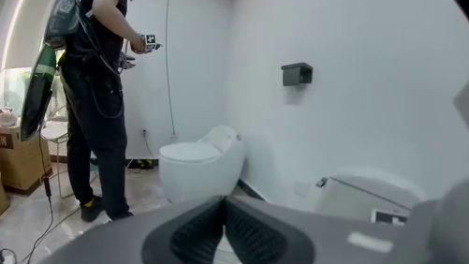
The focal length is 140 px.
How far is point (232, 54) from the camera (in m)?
1.63
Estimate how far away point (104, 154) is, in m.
0.59
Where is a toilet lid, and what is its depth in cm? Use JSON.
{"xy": [199, 152], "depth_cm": 102.8}
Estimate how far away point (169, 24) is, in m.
1.42
